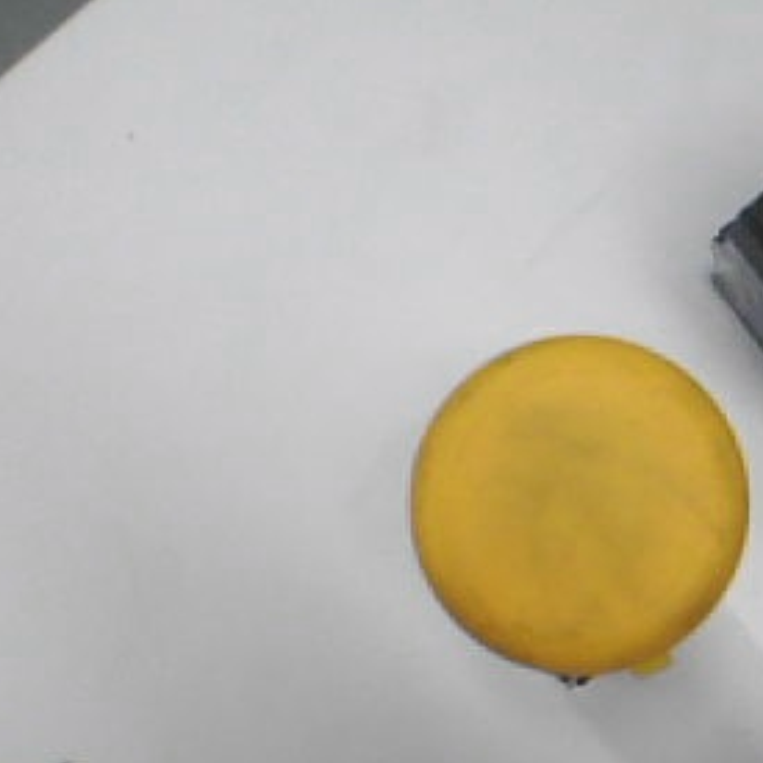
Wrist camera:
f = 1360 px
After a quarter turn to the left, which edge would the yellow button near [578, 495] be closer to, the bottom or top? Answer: top
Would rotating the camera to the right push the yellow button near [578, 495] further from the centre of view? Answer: no
